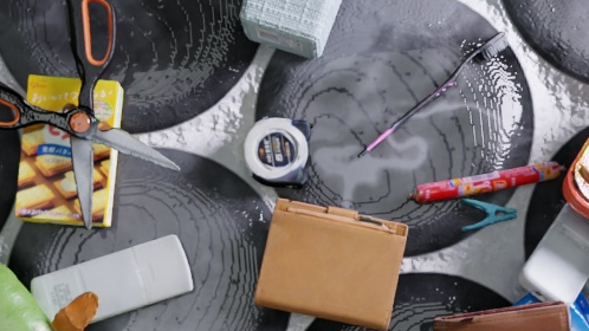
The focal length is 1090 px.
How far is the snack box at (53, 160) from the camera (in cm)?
103.8
